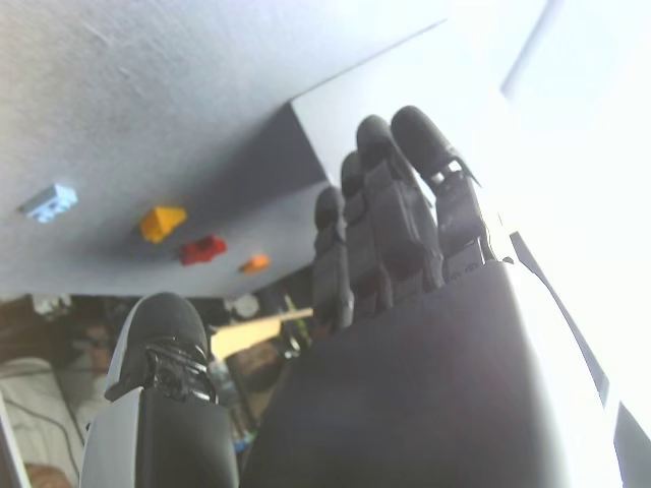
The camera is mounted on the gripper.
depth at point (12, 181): 214 millimeters
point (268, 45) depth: 207 millimeters
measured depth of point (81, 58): 164 millimeters
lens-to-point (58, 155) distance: 212 millimeters
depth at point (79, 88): 178 millimeters
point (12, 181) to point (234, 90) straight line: 158 millimeters
